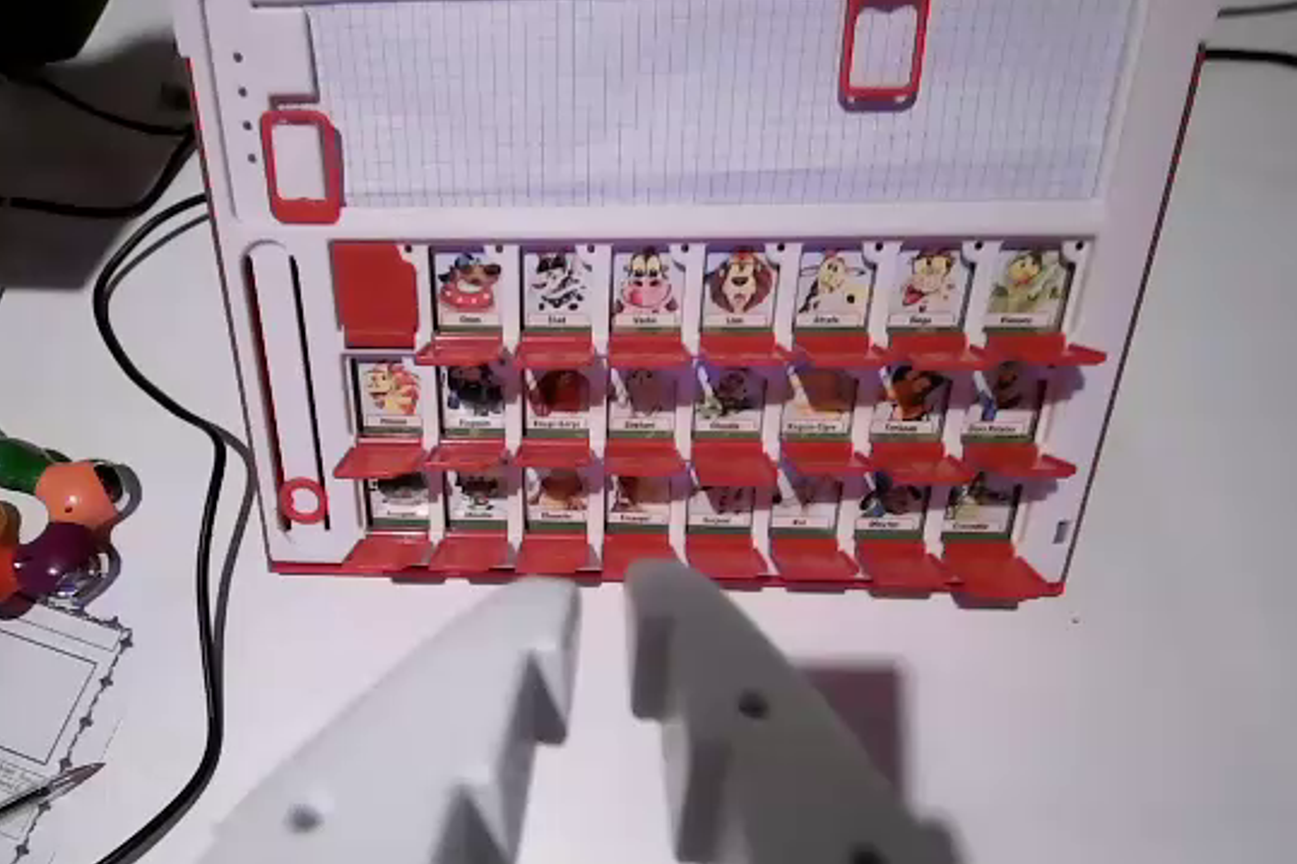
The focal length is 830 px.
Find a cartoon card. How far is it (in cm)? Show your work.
Location: (1026, 299)
Edge pixels: (1027, 246), (1027, 328)
Size in pixels = 328 - 246 = 82 px
Physical size ≈ 2.6 cm
Distance = focal length × physical size / size in pixels = 830 × 2.6 / 82 = 26.3 cm
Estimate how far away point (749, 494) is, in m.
0.309
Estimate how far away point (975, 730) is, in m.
0.303
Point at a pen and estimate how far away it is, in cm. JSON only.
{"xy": [58, 780], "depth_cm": 31.8}
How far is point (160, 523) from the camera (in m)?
0.355
